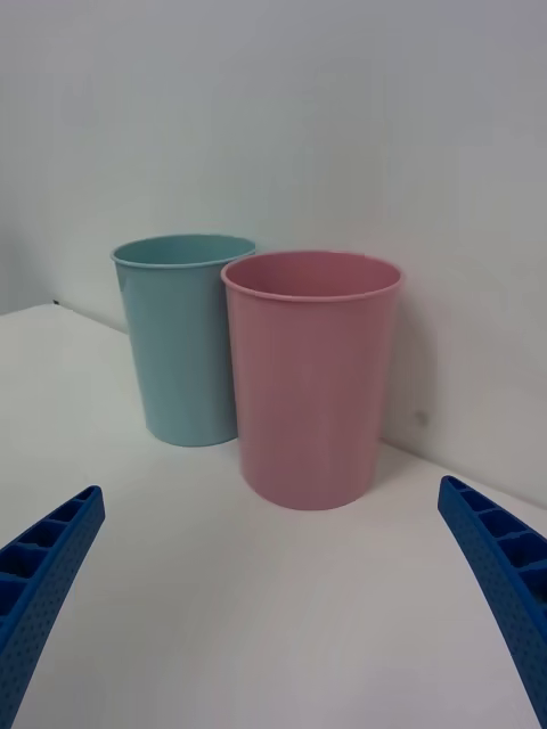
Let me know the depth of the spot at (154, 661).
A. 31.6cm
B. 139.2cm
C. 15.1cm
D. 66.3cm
A
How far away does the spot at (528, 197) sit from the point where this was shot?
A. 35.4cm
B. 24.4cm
A
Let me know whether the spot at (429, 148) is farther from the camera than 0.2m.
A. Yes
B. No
A
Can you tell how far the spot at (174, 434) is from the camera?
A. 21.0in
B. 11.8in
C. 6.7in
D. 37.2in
A
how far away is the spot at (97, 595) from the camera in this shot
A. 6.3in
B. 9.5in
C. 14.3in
C
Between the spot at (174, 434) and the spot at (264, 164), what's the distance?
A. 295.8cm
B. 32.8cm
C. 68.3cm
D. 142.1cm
B
